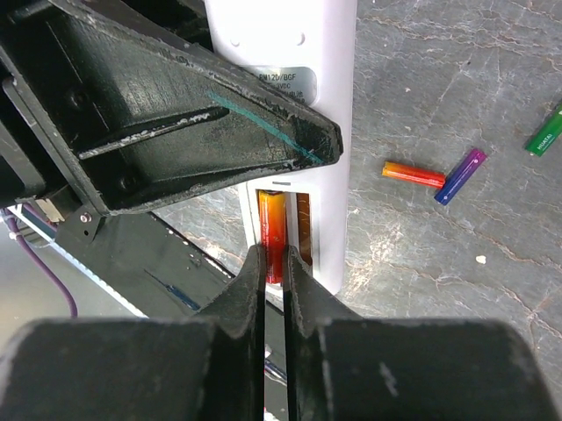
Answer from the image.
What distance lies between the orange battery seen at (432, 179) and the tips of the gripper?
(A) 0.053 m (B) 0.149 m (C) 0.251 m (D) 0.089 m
B

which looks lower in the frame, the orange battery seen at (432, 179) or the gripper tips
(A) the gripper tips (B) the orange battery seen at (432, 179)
A

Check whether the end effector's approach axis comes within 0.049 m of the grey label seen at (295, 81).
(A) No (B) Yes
A

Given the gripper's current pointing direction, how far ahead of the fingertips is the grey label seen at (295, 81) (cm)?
1.2 cm

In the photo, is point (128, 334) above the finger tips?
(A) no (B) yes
A

